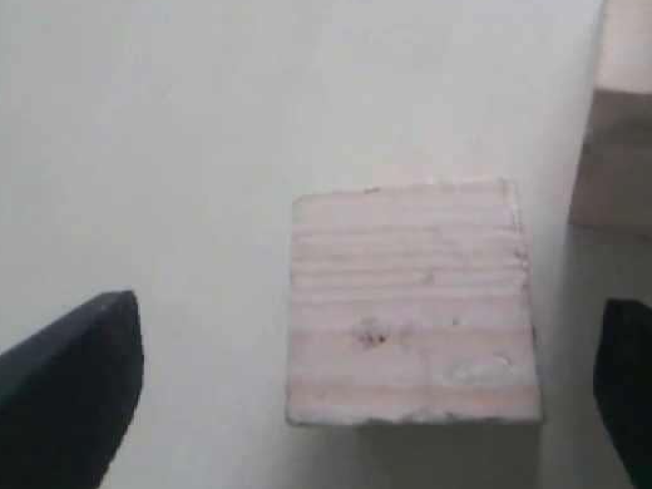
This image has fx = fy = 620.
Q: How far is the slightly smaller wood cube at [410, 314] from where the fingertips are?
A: That's about 0.9 centimetres.
